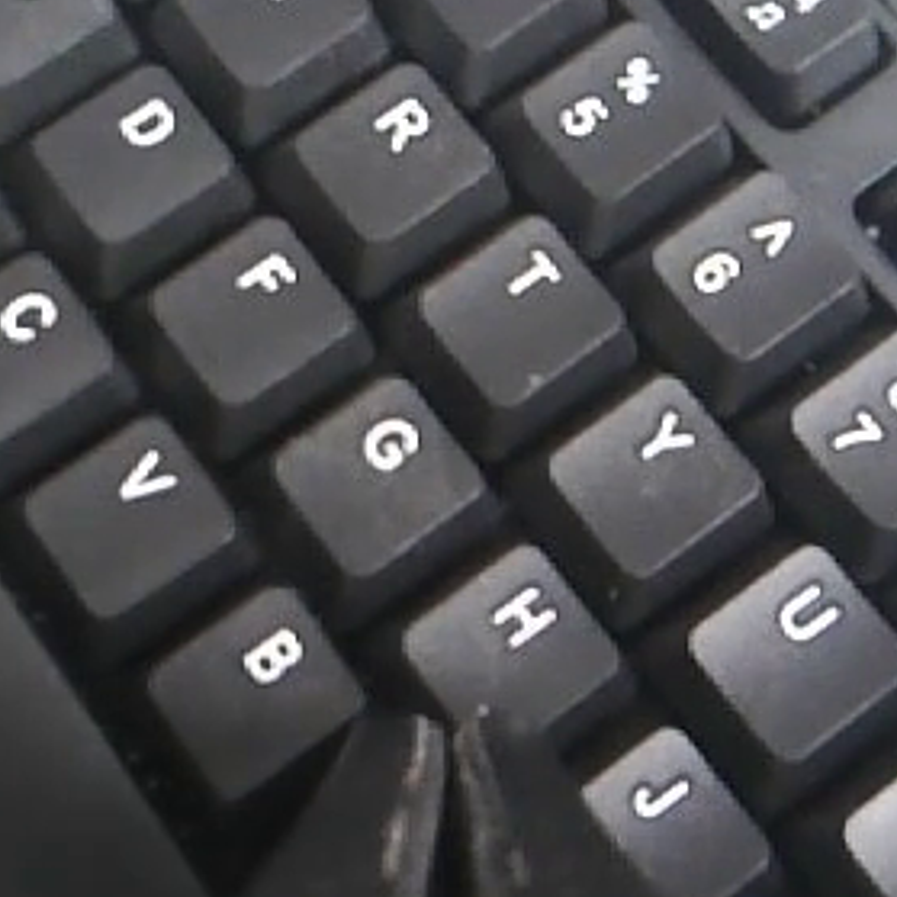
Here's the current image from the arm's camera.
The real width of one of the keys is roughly two centimetres.
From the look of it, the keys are fourteen centimetres from the camera.
